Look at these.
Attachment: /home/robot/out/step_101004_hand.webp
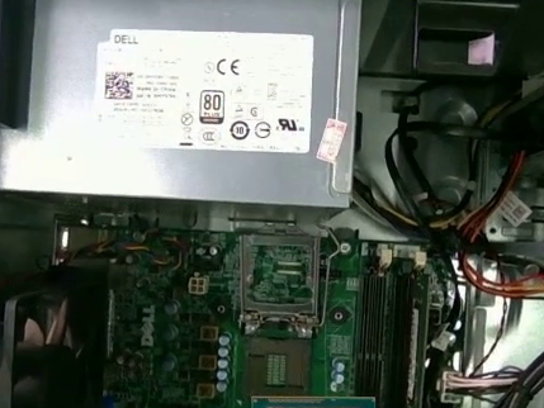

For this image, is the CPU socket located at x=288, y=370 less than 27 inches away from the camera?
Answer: yes
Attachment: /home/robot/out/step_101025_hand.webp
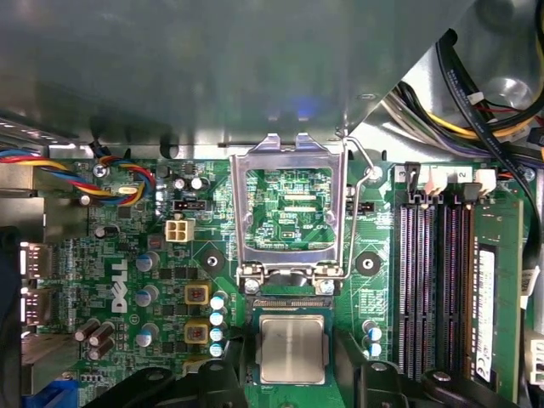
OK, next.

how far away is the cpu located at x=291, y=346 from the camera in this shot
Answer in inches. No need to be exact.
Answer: 6
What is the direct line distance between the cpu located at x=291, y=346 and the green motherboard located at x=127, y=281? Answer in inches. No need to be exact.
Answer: 3
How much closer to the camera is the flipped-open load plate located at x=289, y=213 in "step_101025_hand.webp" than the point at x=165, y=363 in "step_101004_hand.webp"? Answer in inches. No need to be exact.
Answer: 6
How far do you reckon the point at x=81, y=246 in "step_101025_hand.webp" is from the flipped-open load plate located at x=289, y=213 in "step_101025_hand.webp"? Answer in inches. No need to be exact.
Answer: 4
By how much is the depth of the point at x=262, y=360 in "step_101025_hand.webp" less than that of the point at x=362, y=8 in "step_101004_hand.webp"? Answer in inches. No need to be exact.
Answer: 2
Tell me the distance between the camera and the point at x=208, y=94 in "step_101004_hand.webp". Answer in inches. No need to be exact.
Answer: 7
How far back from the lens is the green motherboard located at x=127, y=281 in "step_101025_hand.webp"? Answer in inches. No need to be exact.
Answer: 6
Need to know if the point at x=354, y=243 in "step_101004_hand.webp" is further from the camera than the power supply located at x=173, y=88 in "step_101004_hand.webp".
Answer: yes
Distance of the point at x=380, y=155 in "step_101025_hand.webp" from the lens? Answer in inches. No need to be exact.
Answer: 7
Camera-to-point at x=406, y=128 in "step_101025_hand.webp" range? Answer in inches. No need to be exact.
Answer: 6
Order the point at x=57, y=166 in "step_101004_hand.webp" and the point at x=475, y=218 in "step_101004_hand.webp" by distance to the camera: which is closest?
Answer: point at x=57, y=166 in "step_101004_hand.webp"
